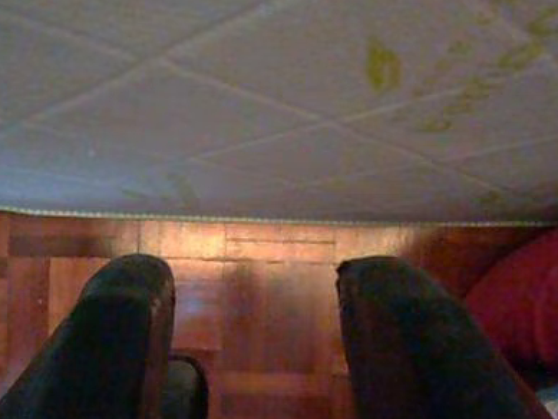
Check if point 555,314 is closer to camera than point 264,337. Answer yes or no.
yes
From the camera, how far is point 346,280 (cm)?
About 10.1 cm.
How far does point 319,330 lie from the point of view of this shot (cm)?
Estimated at 65.8 cm.
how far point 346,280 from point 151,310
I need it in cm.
About 3.8 cm, straight-line.
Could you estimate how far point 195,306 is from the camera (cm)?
Roughly 64.9 cm.
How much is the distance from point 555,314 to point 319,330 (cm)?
Close to 28.6 cm.
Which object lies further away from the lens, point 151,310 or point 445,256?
Looks like point 445,256.
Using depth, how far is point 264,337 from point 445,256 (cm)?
I'd say 22.6 cm.
